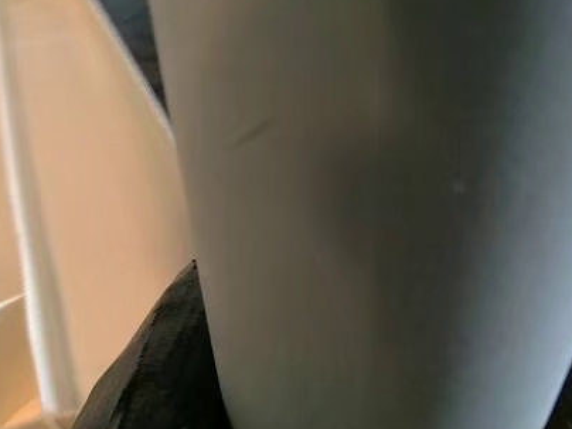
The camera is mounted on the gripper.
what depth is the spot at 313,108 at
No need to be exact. roughly 2 inches
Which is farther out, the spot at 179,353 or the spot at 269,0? the spot at 179,353
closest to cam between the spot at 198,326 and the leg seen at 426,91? the leg seen at 426,91
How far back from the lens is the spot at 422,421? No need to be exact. roughly 2 inches
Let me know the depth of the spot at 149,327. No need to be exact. roughly 3 inches
